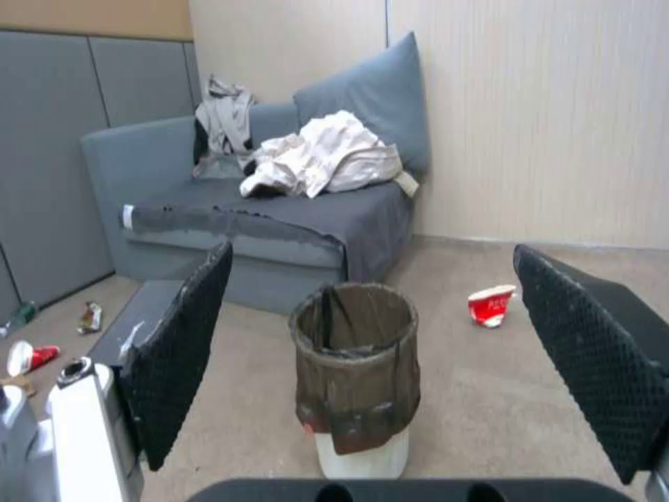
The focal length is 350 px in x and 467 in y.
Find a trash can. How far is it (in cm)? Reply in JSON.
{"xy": [351, 330], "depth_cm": 79.0}
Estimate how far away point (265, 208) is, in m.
1.253
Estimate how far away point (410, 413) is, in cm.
63.0
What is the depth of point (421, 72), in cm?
152.5
